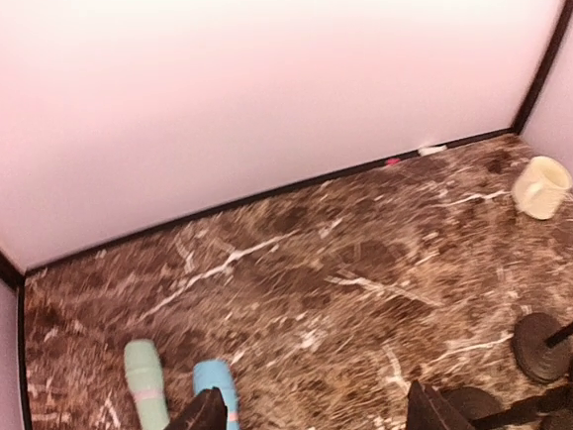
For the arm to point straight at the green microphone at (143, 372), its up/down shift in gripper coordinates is 0.194m down.
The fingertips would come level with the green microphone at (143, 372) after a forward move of 0.165m.
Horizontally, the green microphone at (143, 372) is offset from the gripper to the left.
